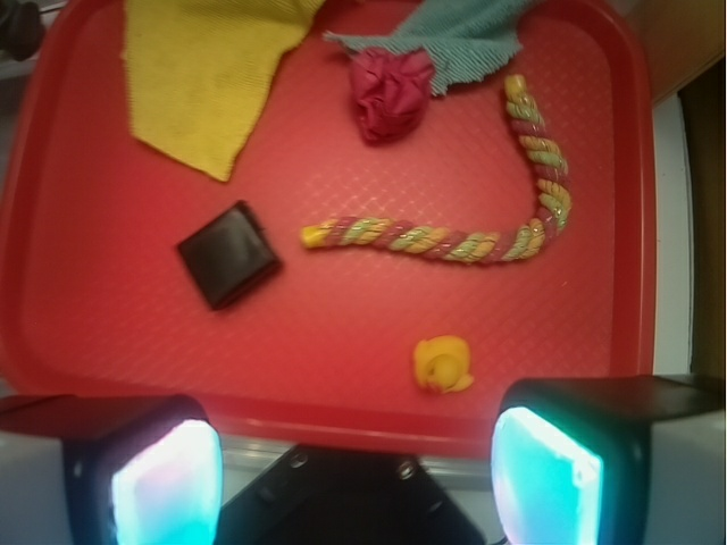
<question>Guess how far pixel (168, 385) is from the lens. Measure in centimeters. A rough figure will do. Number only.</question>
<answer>23</answer>
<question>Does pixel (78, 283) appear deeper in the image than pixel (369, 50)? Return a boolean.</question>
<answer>true</answer>
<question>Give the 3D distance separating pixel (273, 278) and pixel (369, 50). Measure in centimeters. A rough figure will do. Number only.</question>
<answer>14</answer>
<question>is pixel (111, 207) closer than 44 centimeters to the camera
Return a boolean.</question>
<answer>true</answer>
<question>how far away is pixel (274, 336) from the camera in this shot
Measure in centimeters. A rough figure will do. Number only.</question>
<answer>23</answer>
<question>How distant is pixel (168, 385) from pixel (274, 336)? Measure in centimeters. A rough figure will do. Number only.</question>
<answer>7</answer>
